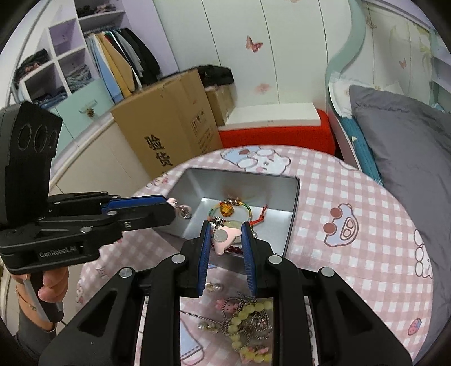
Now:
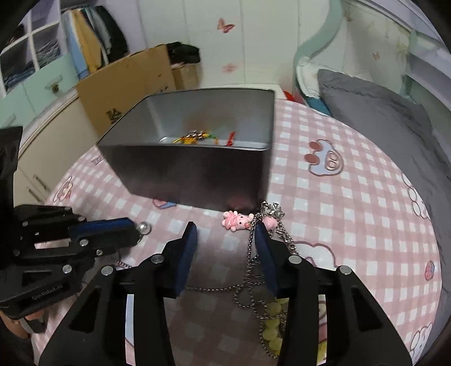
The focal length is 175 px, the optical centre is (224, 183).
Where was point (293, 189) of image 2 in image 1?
[308, 259]
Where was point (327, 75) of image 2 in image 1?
[358, 92]
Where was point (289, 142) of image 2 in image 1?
[313, 210]
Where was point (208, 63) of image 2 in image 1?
[241, 84]
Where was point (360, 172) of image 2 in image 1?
[372, 238]
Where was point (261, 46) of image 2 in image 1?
[292, 63]
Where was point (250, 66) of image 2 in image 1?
[283, 85]
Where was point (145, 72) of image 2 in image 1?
[180, 101]
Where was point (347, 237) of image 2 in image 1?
hidden
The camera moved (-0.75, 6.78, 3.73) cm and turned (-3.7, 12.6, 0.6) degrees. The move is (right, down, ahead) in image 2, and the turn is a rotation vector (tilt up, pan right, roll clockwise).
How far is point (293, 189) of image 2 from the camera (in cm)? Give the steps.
Match in image 1: (308, 259)
Lens distortion: too large to triangulate
Depth ≈ 14.9 cm
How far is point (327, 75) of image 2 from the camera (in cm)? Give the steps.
Match in image 1: (358, 92)
Lens distortion: too large to triangulate
Depth ≈ 78.1 cm
